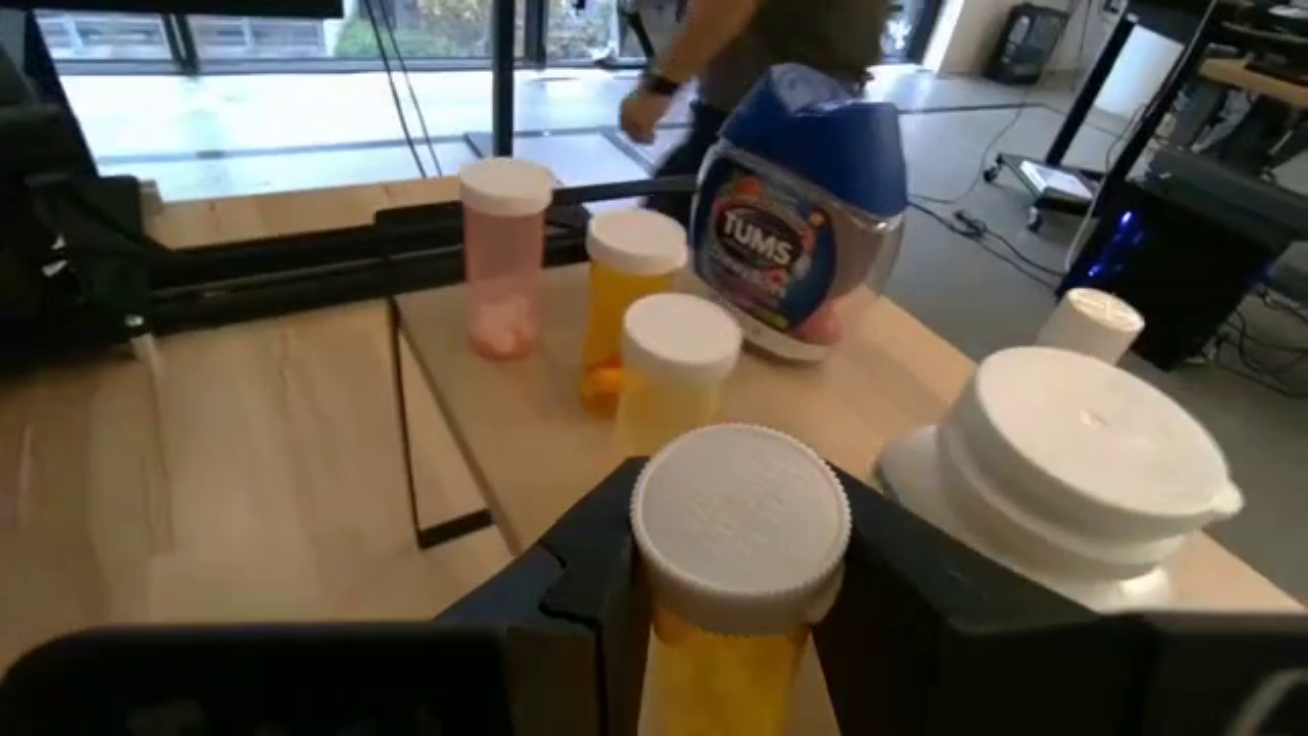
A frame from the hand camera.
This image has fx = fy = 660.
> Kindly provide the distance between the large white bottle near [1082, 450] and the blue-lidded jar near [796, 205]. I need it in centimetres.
about 12.3 cm
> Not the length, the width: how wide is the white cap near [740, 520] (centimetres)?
about 2.6 cm
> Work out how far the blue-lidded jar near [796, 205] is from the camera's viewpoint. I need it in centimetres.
about 20.4 cm
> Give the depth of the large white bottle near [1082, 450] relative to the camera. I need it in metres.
about 0.101 m
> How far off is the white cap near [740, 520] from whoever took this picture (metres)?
about 0.078 m
